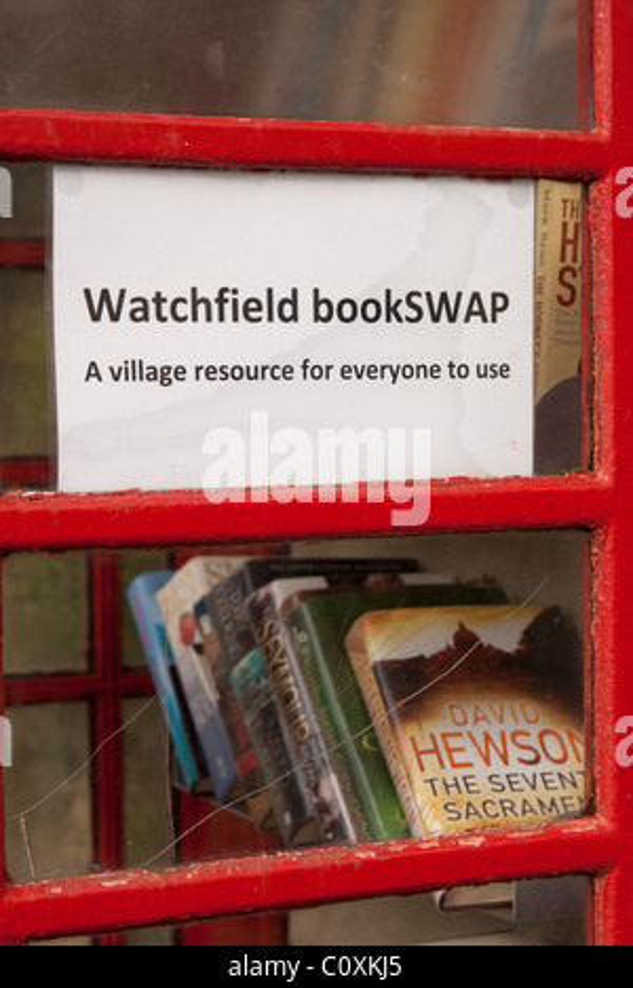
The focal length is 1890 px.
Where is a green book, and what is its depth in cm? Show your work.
Location: (344, 691)
Edge pixels: (363, 590), (370, 839)
Span in pixels = √((370 - 363)² + (839 - 590)²) = 249 px
Actual span ≈ 17.0 cm
Depth = focal length · actual span / span in pixels = 1890 · 17.0 / 249 = 129.0 cm
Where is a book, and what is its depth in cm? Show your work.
Location: (560, 326)
Edge pixels: (558, 471), (560, 182)
Span in pixels = √((560 - 558)² + (471 - 182)²) = 289 px
Actual span ≈ 18.9 cm
Depth = focal length · actual span / span in pixels = 1890 · 18.9 / 289 = 123.6 cm
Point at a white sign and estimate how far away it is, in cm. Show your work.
Location: (290, 324)
Edge pixels: (58, 328), (530, 324)
Span in pixels = √((530 - 58)² + (328 - 324)²) = 472 px
Actual span ≈ 29.2 cm
Depth = focal length · actual span / span in pixels = 1890 · 29.2 / 472 = 116.9 cm
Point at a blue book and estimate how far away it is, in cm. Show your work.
Location: (163, 668)
Edge pixels: (142, 575), (193, 790)
Span in pixels = √((193 - 142)² + (790 - 575)²) = 221 px
Actual span ≈ 18.3 cm
Depth = focal length · actual span / span in pixels = 1890 · 18.3 / 221 = 156.5 cm
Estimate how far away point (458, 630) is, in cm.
129.2
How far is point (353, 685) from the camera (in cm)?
128.3
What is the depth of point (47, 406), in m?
1.151
